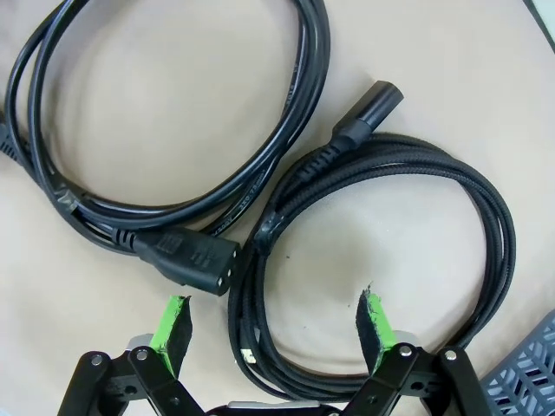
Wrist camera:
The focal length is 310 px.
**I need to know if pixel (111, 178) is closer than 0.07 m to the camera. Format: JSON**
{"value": false}

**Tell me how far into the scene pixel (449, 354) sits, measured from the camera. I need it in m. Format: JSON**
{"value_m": 0.088}

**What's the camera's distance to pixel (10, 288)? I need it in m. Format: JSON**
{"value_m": 0.157}

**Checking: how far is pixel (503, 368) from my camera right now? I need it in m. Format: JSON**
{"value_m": 0.191}

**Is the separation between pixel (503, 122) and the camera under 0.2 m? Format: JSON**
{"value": true}

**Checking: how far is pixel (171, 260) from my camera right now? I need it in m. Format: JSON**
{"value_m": 0.121}

